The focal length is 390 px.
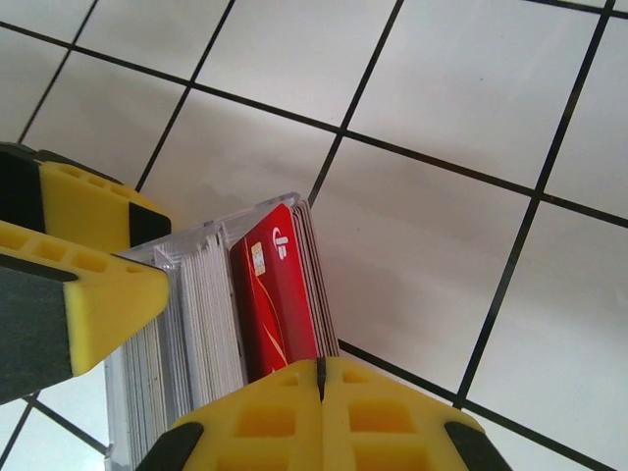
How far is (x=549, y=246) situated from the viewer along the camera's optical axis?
173 mm

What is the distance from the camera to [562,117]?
18.3 cm

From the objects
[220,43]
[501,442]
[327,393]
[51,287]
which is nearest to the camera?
[327,393]

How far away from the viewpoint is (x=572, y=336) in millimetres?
164

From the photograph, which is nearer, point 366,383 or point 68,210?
point 366,383

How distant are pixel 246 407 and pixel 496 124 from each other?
7.05 inches

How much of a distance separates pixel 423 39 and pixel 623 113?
10.1 centimetres

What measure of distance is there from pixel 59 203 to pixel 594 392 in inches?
9.65

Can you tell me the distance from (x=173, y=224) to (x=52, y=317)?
0.10 m

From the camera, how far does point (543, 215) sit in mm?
176

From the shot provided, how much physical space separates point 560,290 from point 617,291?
2.2cm

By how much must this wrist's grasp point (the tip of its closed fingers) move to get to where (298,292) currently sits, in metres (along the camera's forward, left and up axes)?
(0.021, 0.006, 0.019)

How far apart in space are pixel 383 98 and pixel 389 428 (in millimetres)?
173

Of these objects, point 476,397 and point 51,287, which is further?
point 476,397

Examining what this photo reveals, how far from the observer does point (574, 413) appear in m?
0.16

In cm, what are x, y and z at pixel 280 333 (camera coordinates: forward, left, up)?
(11.9, 1.0, -2.9)

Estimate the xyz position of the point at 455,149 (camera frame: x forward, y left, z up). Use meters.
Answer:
(0.191, -0.070, 0.044)

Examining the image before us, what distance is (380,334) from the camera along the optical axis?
0.593ft

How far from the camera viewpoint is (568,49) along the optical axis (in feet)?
0.62

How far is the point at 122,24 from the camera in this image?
9.95 inches

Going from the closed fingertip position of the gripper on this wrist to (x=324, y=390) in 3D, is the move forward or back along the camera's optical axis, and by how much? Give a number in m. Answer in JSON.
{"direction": "back", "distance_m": 0.020}

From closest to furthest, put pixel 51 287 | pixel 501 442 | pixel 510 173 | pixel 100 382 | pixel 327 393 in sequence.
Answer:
1. pixel 327 393
2. pixel 51 287
3. pixel 501 442
4. pixel 510 173
5. pixel 100 382

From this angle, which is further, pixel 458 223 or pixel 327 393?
pixel 458 223

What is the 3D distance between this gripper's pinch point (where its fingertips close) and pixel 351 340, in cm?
9.2

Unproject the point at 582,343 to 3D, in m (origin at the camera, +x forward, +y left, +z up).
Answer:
(0.163, -0.114, -0.044)

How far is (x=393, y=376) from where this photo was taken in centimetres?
17.6

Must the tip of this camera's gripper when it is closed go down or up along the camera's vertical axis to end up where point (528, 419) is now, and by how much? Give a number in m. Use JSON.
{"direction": "down", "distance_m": 0.041}
